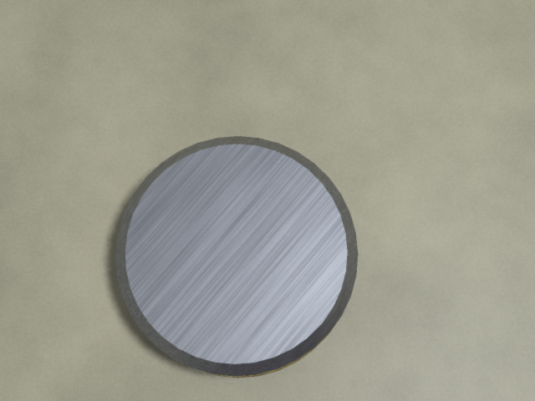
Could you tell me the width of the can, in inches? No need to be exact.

Approximately 3 inches.

